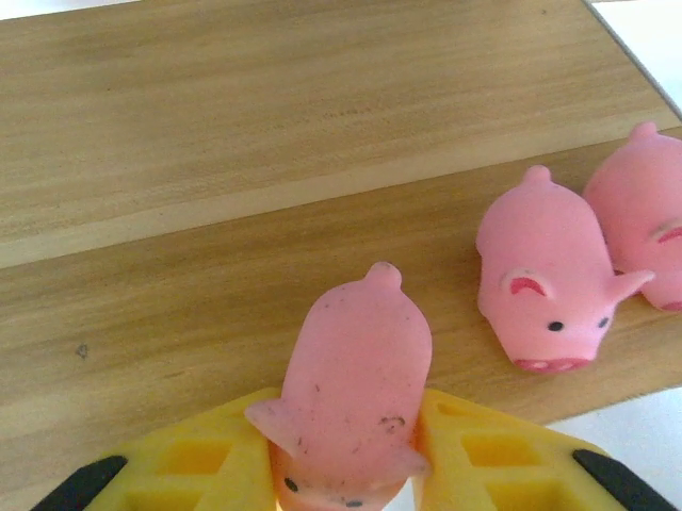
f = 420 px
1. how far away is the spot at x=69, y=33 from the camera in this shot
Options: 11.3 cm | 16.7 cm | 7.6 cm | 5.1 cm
16.7 cm
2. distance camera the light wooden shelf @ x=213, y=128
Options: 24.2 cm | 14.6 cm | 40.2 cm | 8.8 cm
14.6 cm
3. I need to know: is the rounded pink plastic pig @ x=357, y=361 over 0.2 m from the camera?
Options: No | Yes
No
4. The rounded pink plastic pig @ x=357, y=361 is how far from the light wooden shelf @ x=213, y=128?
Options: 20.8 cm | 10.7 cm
10.7 cm
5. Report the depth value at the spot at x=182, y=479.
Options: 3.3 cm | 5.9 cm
5.9 cm
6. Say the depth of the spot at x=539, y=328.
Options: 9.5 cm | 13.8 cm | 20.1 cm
9.5 cm
